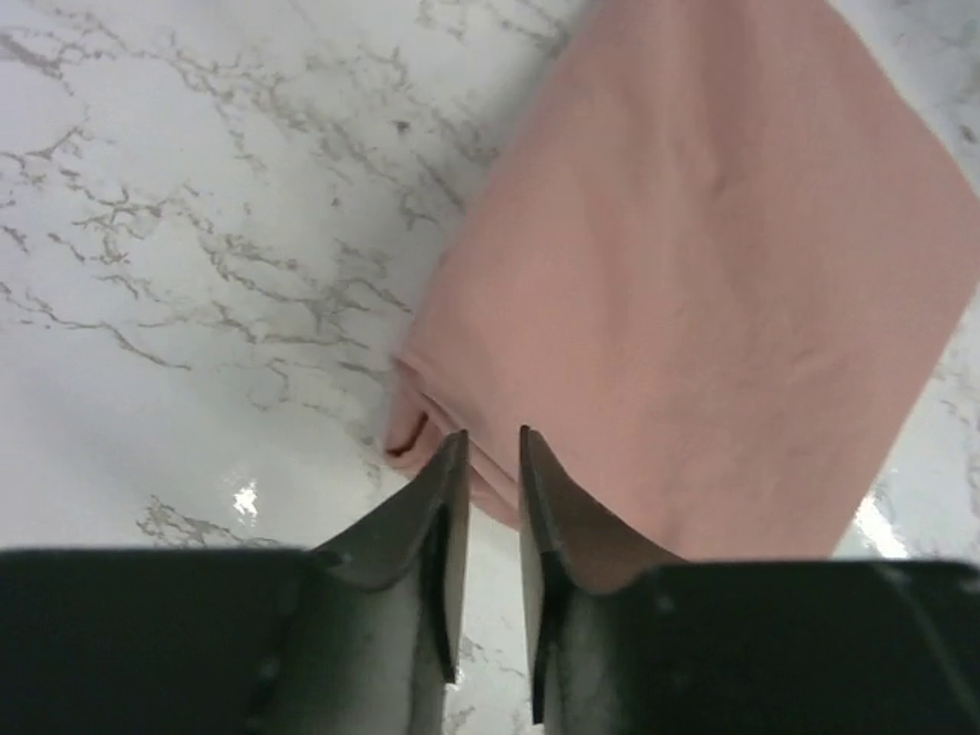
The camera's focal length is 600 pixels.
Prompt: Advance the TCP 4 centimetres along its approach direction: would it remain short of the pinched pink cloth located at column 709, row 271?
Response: Yep.

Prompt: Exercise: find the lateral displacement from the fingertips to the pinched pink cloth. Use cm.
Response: Right by 8.4 centimetres.

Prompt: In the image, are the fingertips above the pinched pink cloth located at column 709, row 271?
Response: Nope.

